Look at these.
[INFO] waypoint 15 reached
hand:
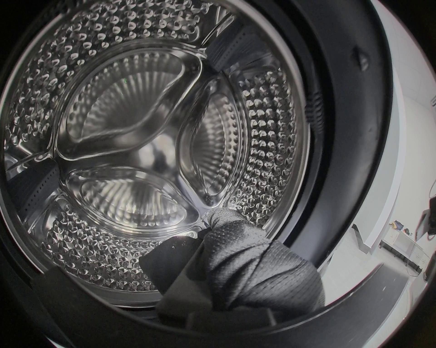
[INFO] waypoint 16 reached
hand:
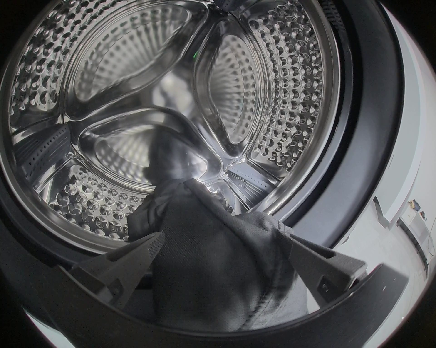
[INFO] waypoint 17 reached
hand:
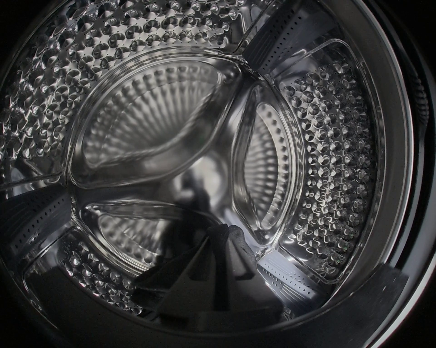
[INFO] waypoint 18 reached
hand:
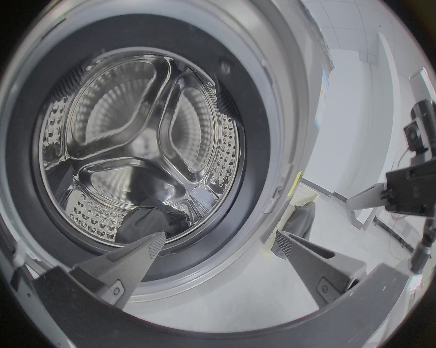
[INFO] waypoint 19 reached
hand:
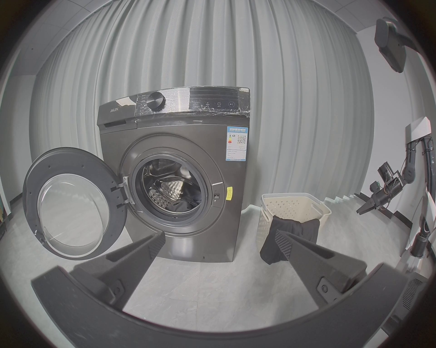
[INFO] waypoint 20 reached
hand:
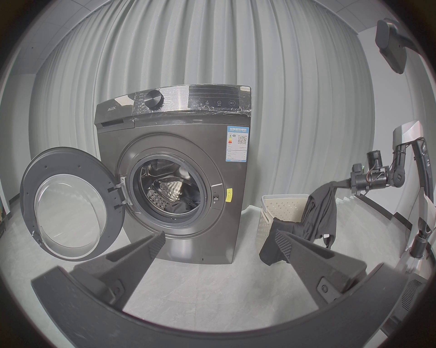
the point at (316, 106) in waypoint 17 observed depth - 6.5 in.
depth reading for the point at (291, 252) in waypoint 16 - 2.8 in.
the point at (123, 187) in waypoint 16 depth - 9.6 in.
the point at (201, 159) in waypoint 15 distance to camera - 12.3 in.
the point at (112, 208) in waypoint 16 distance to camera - 7.2 in.
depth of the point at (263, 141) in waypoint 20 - 37.2 in.
